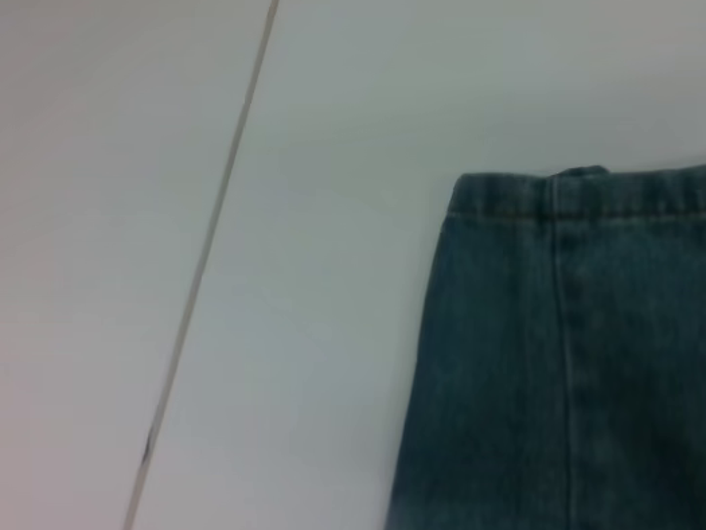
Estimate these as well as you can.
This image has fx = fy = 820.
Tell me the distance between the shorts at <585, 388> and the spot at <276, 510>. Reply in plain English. Roughly 13.8 centimeters.
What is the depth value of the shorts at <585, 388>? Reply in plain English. About 31.0 centimeters.
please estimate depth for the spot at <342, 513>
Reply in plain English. Looks like 33.6 centimeters.
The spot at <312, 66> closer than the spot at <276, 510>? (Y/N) N
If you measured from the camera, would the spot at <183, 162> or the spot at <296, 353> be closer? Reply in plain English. The spot at <296, 353>, by the look of it.
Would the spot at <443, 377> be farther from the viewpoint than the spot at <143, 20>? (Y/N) N
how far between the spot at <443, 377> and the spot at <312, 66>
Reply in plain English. I get 20.6 centimeters.
